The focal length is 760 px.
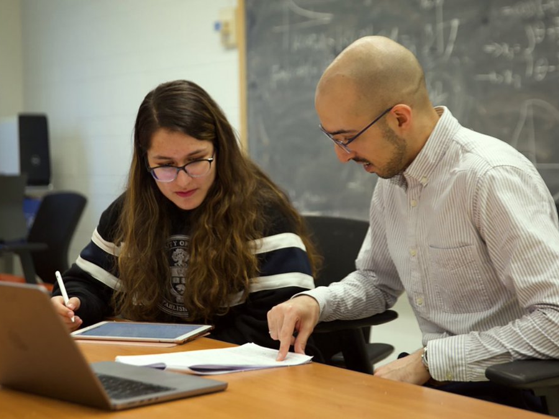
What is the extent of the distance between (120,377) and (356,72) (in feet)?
2.40

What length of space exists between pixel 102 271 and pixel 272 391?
88 cm

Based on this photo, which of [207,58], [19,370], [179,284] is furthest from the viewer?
[207,58]

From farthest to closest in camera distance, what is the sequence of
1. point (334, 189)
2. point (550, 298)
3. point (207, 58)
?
point (207, 58), point (334, 189), point (550, 298)

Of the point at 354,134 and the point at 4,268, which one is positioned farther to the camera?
the point at 4,268

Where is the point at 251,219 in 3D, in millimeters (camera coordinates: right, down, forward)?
(-65, 23, 1760)

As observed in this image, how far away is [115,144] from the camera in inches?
201

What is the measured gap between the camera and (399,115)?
1.50 m

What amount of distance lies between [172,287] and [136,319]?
4.4 inches

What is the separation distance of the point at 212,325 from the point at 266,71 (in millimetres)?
2579

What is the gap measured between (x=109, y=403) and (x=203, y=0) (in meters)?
3.76

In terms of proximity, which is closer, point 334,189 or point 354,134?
point 354,134

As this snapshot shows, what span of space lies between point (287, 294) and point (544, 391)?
24.2 inches

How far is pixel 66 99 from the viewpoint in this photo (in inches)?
219

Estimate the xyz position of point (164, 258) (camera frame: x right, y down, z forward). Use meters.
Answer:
(-0.27, 0.11, 1.78)

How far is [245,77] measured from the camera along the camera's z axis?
13.6ft

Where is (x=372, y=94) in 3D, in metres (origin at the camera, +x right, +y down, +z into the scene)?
(0.18, -0.22, 1.48)

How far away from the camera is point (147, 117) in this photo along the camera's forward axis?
5.86ft

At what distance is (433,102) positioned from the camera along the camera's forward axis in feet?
10.9

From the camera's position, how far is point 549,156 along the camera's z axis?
2.99 m

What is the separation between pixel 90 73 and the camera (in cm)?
528

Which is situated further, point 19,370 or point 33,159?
point 33,159

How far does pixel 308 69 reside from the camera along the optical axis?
3.79 m
